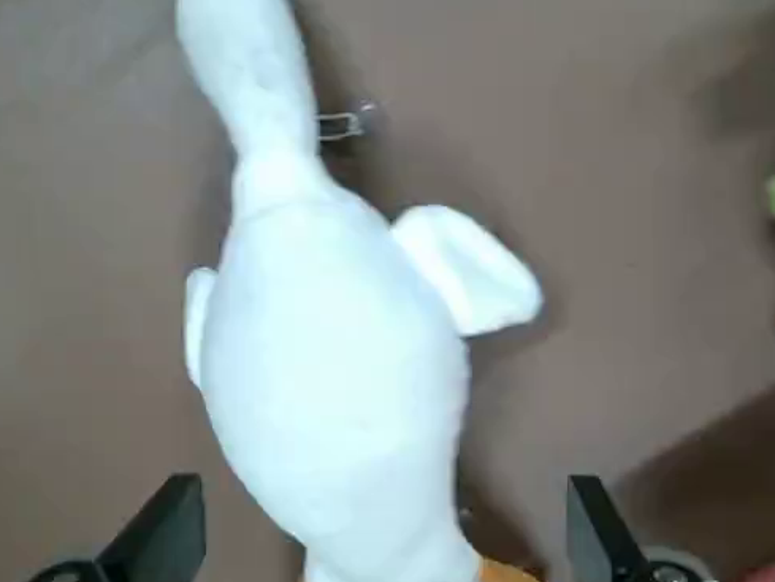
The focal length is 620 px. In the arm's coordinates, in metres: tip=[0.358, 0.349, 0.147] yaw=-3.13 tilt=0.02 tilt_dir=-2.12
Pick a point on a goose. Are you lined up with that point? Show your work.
Goose: pixel (328, 392)
Where the gripper would land: (399, 399)
Offset right in the picture: about -0.025 m
Offset up in the picture: about 0.004 m
Picture right, in the arm's axes = (cos(yaw), sin(yaw)) = (cos(-3.13), sin(-3.13)) = (-1.000, -0.012)
Picture up, in the arm's axes = (-sin(yaw), cos(yaw)) = (0.012, -1.000)
Move = offset right * picture right + offset up * picture up = -0.025 * (-1.000, -0.012) + 0.004 * (0.012, -1.000) = (0.025, -0.004) m
Goal = tip + move = (0.358, 0.349) + (0.025, -0.004) = (0.383, 0.345) m
Length of the move = sqrt(0.025^2 + (-0.004)^2) = 0.025 m
Lined up (within 0.02 m)? 0.025 >= 0.02, so no
